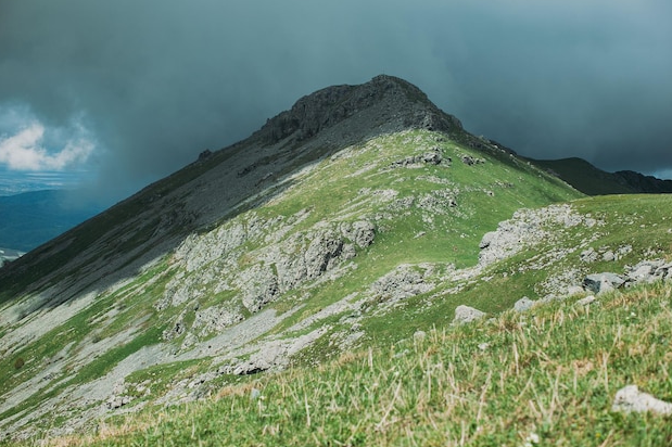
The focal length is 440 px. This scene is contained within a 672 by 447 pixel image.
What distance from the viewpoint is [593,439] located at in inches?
254

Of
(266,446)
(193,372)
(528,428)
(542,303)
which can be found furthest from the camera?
(193,372)

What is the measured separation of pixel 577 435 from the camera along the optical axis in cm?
661

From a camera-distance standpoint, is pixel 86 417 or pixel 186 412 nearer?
pixel 186 412

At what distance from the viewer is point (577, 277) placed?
130 feet

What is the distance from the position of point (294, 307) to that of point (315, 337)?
28231 mm

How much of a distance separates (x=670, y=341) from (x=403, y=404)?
5525 mm

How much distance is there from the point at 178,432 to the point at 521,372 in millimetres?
7995

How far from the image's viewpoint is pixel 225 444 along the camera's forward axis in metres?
9.21

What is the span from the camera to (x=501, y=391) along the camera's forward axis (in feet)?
28.0

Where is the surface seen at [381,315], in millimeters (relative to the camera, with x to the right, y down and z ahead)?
(5139, 10348, 49345)

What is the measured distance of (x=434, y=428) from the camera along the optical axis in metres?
7.64

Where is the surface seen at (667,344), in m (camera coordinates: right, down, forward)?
(6.67, 2.44, 8.82)

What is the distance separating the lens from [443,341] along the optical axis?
42.7 ft

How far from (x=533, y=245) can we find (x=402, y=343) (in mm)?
43169

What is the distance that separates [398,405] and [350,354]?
18.9 feet

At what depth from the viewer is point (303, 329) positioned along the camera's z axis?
6067 cm

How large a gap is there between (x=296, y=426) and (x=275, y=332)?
203 ft

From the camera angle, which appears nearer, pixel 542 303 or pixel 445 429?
pixel 445 429

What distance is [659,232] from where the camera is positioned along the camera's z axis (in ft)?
133

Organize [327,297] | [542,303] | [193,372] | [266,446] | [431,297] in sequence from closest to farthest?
[266,446] < [542,303] < [431,297] < [193,372] < [327,297]

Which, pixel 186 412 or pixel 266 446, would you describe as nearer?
pixel 266 446

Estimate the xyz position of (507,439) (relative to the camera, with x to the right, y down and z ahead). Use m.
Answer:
(2.71, 3.42, 6.92)
